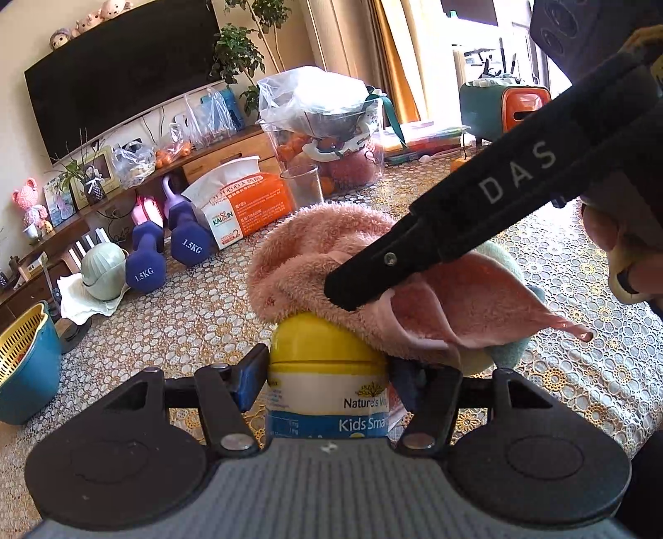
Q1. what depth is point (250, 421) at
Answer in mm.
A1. 216

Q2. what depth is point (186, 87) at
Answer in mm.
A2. 1382

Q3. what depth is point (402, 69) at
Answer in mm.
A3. 1297

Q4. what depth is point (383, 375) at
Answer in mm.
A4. 118

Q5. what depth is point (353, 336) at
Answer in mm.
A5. 114

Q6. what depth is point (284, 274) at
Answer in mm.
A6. 128

